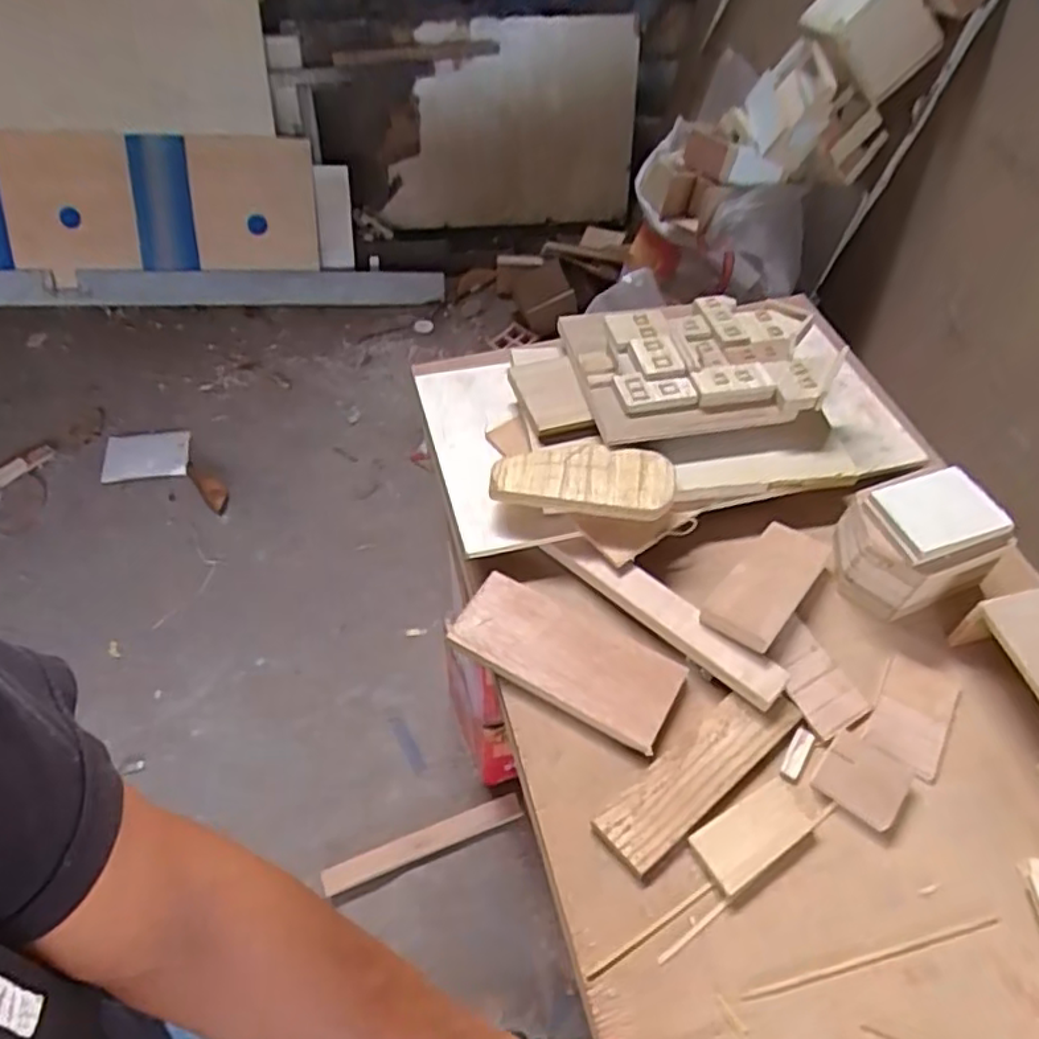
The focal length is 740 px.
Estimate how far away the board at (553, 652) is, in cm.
64.3
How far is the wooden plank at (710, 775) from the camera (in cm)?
58.6
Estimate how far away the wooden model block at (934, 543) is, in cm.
68.2
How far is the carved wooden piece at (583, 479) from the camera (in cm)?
70.8
